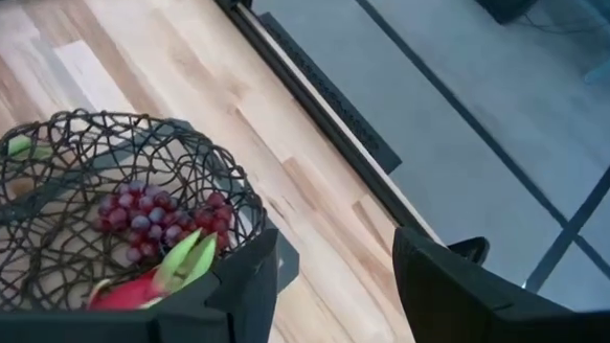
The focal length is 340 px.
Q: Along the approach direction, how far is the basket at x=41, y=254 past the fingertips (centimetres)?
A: 23.8
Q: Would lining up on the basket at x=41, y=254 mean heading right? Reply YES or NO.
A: NO.
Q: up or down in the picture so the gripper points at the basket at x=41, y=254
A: down
